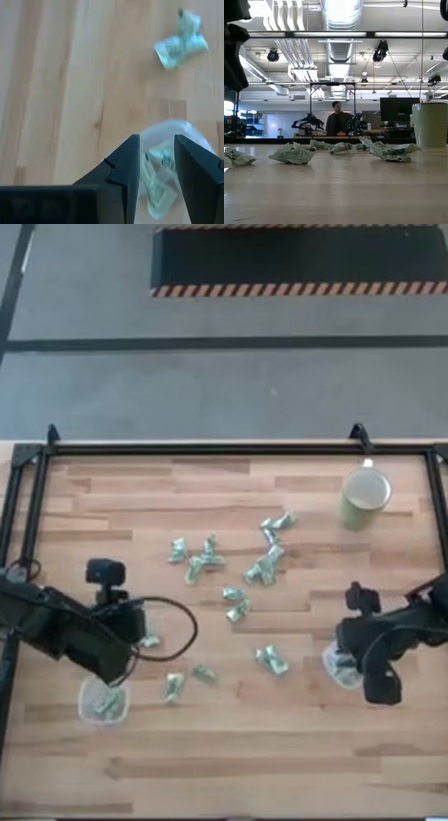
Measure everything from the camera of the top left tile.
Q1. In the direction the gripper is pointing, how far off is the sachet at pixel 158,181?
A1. roughly 2.3 inches

